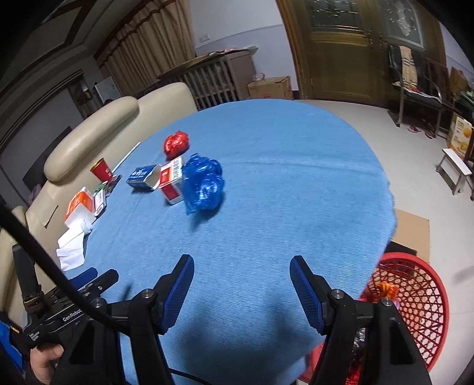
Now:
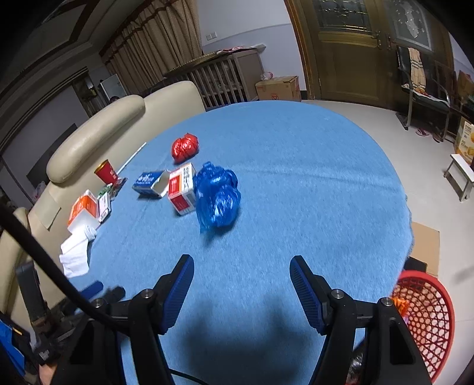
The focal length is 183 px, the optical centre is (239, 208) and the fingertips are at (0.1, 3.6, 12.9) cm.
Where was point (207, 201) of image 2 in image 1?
[193, 187]
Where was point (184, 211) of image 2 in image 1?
[174, 200]
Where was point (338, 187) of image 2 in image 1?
[318, 174]
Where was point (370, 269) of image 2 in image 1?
[349, 246]
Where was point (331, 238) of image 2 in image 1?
[310, 218]
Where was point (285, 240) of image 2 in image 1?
[265, 222]
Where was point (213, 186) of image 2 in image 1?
[198, 174]
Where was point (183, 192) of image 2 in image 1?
[172, 181]
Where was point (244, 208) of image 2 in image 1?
[229, 195]
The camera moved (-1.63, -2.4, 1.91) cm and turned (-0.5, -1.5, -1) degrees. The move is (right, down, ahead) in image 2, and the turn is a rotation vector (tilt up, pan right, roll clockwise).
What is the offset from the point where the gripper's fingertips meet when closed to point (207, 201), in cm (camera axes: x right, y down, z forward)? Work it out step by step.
Match in image 1: (193, 187)
Lens distortion: too large to triangulate
Depth by eye ≈ 22.5 cm
Right of the camera = (x − centre x) × depth ÷ focal length = (207 − 239) × 22.5 ÷ 183 = -3.9 cm
Down from the camera = (y − centre y) × depth ÷ focal length = (201 − 208) × 22.5 ÷ 183 = -0.9 cm
From the fingertips = (right, down, depth) − fingertips = (-3.9, -0.9, 22.5) − (0.1, 3.6, 12.9) = (-4.0, -4.5, 9.6) cm
Would the fingertips close on that exact spot? no
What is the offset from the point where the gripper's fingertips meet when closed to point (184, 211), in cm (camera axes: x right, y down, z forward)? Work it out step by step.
Match in image 1: (174, 200)
Lens distortion: small
With the camera's turn undone = (174, 200) rotated by (0.5, 1.5, 1) degrees = (179, 197)
Shift in y = 197 − 211 = -14 px
Pixels from centre = 197 − 208 = -11 px
Depth = (focal length × move down − pixels from centre × move ahead) ÷ shift = (183 × (-2.4) − (-11) × 1.91) ÷ (-14) = (-439.2 − (-21.01)) ÷ (-14) = -418.19 ÷ (-14) = 29.9 cm
Right of the camera ≈ -9.3 cm
Down from the camera ≈ 0.4 cm
From the fingertips = (right, down, depth) − fingertips = (-9.3, 0.4, 29.9) − (0.1, 3.6, 12.9) = (-9.4, -3.2, 17.0) cm
Would the fingertips close on that exact spot? no
